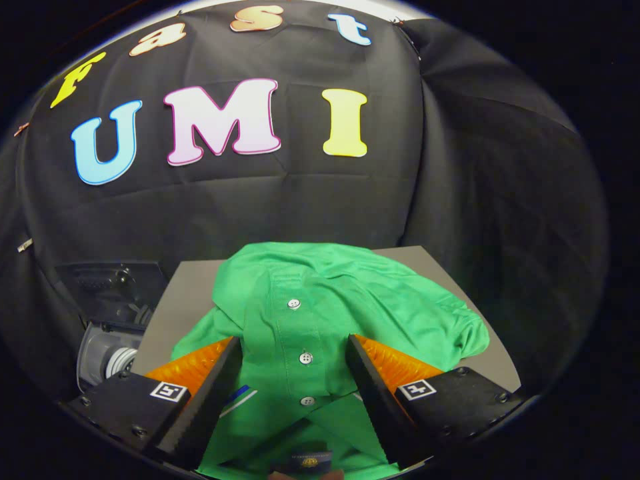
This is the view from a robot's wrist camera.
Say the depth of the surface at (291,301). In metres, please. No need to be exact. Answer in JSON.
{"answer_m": 0.17}
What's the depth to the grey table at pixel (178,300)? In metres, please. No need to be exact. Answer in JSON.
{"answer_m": 0.21}
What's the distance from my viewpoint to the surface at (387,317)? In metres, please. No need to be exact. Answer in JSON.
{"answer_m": 0.16}
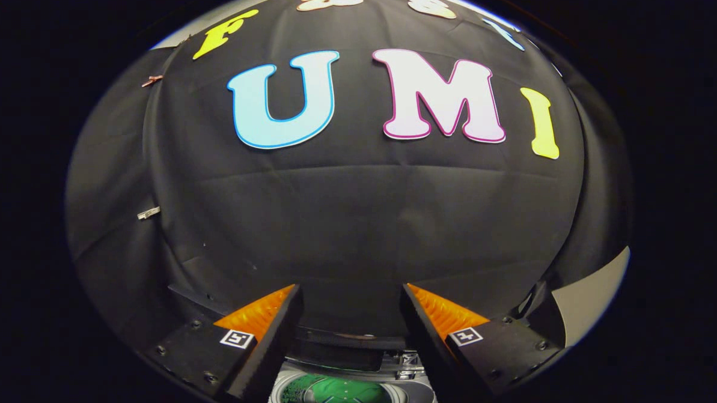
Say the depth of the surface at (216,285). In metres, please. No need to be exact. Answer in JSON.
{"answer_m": 0.64}
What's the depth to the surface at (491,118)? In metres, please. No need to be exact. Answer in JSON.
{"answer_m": 0.41}
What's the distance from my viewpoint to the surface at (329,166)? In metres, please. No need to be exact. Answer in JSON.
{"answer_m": 0.48}
